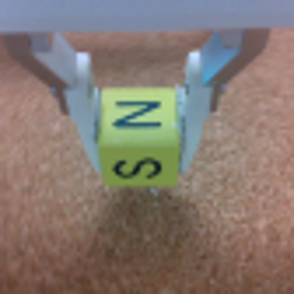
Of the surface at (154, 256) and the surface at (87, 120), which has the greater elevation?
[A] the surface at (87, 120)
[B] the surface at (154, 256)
A
